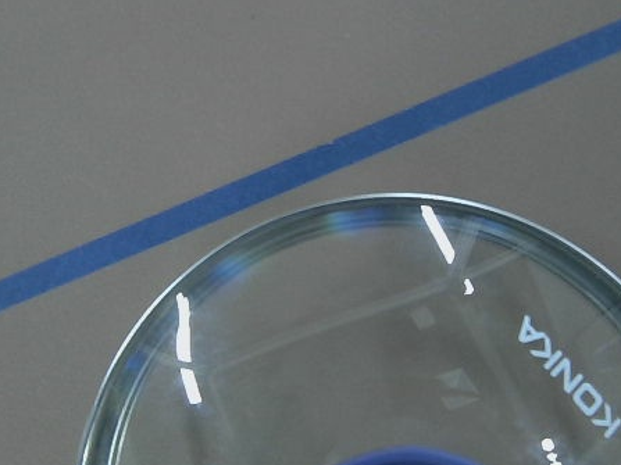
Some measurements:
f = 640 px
The camera depth at the surface at [580, 82] is 0.211 meters.
From the lens, the surface at [459, 461] is about 0.153 meters away.
Seen from the camera, the surface at [95, 229] lies at a depth of 0.225 meters.
